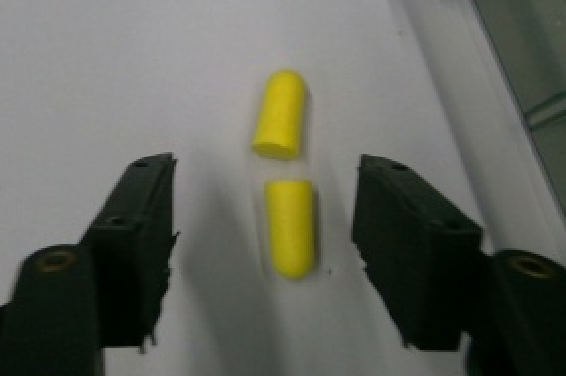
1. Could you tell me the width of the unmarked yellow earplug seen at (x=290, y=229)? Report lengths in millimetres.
11
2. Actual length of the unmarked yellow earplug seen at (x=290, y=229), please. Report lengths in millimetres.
25
